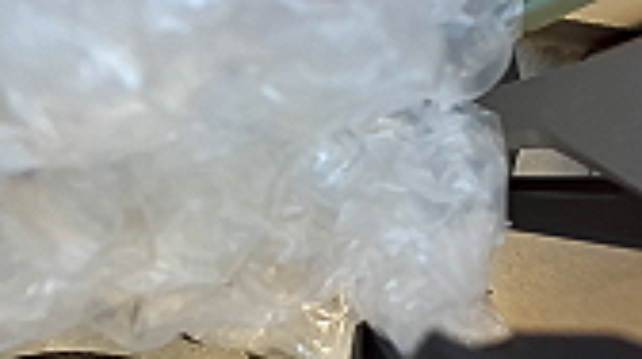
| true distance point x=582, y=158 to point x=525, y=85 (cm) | 5.0 |
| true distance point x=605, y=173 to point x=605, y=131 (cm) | 1.9 |
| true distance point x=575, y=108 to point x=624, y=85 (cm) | 2.1 |
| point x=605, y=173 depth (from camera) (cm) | 15.2 |
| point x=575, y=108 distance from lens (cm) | 16.4 |
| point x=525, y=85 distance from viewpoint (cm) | 18.8 |
